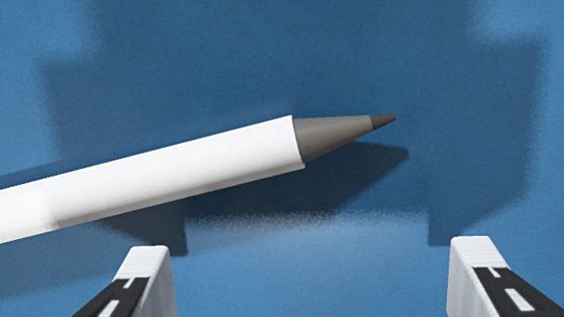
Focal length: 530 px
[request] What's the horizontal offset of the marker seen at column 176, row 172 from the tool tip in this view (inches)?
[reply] 1.2 to the left
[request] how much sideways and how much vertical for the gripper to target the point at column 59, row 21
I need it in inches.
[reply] 2.2 to the left, 2.2 up
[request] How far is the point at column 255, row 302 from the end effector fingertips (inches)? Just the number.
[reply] 1.3
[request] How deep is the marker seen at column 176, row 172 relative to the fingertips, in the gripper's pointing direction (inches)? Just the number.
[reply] 0.3
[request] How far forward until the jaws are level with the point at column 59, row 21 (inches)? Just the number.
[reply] 0.7
